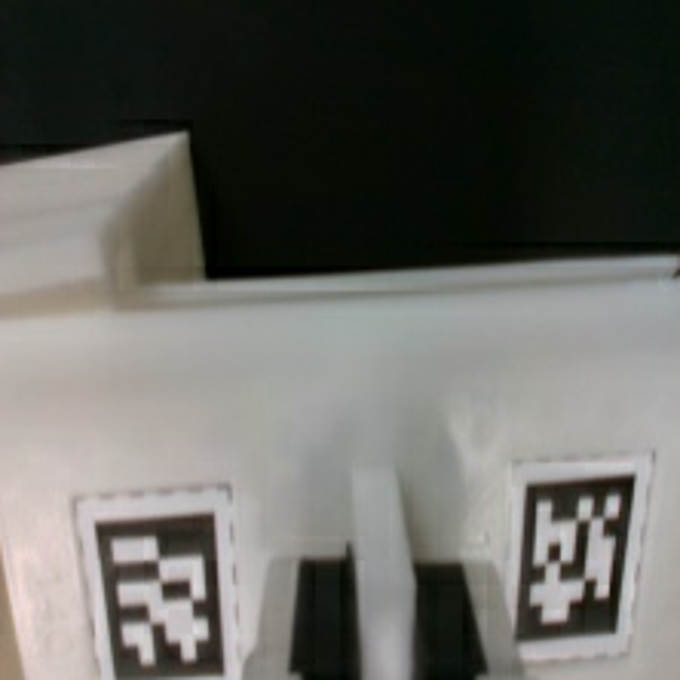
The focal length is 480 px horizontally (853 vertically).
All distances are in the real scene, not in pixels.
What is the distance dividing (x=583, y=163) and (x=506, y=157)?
0.069 feet

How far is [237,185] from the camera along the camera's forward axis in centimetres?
12.7

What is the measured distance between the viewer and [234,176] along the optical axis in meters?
0.126

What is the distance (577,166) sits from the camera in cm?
12.9

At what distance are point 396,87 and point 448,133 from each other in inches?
0.61

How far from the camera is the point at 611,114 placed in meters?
0.127

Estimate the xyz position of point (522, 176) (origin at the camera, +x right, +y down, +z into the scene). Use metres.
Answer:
(0.049, -0.025, 0.129)

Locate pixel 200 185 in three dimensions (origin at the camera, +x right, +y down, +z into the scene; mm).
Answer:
(-36, -23, 126)

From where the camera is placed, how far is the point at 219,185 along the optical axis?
0.126 m

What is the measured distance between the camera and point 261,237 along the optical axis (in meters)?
0.130

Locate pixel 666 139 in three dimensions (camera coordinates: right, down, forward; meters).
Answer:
(0.088, -0.030, 0.129)

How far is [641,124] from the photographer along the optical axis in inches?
5.03

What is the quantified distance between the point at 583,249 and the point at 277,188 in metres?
0.085

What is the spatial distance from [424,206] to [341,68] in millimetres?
30

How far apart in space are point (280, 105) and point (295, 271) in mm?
25

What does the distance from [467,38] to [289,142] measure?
0.047 metres

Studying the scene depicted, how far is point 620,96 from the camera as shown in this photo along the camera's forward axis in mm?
126

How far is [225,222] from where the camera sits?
128 millimetres
